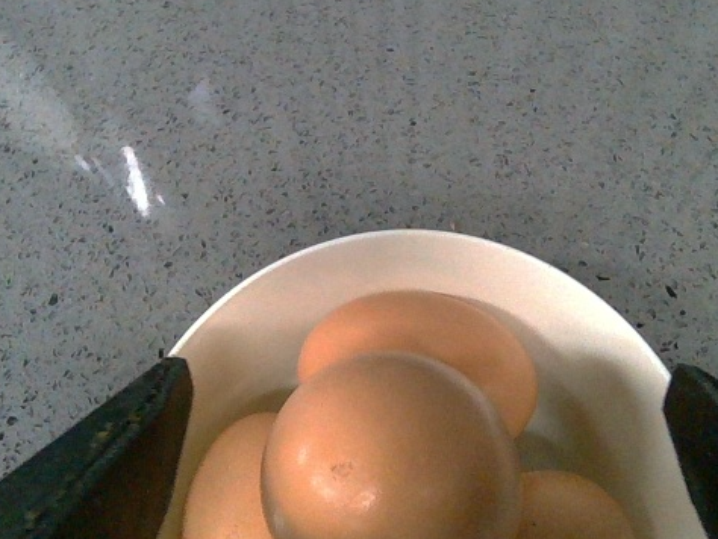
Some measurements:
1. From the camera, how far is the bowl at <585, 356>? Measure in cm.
13.4
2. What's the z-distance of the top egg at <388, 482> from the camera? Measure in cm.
8.4
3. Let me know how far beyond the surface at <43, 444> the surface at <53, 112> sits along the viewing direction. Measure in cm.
6.9
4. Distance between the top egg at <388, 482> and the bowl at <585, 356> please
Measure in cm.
6.9
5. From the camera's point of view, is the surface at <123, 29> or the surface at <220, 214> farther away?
surface at <123, 29>
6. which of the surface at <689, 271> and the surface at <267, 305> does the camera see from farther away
surface at <689, 271>
